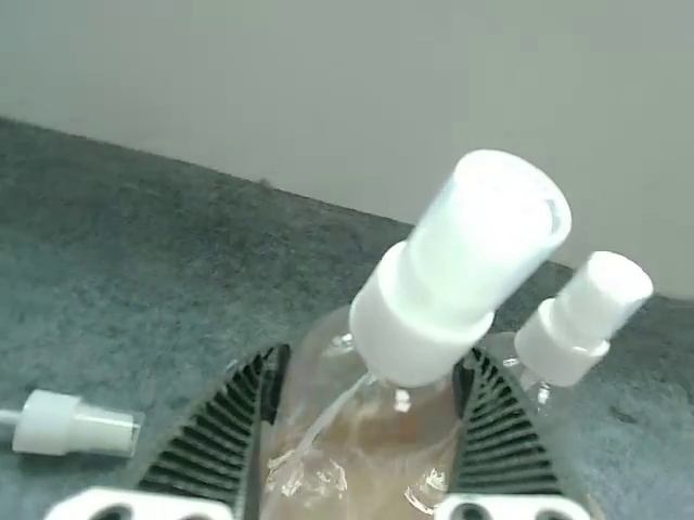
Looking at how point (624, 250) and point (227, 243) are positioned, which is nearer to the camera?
point (227, 243)

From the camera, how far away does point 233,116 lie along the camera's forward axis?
0.330 metres

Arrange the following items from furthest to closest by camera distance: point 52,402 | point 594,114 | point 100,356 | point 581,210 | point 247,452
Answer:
1. point 581,210
2. point 594,114
3. point 100,356
4. point 52,402
5. point 247,452

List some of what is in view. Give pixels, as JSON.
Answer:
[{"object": "capped bottle", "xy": [455, 272]}]

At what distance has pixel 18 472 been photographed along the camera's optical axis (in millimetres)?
188

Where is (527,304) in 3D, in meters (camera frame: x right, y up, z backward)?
(0.119, -0.031, -0.349)

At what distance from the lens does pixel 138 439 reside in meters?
0.210

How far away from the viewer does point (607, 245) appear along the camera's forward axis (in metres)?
0.378

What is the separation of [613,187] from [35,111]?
0.404 metres

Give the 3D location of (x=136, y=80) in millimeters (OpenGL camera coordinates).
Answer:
(-145, 117, -318)

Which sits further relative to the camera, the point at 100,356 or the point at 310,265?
the point at 310,265

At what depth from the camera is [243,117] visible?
330 millimetres

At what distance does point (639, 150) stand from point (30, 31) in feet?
1.295

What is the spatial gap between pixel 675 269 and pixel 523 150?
0.172 metres

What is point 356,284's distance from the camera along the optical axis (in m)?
0.317

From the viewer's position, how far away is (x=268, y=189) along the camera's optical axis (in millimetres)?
363

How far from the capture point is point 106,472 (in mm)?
197

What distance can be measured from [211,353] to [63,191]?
0.151 meters
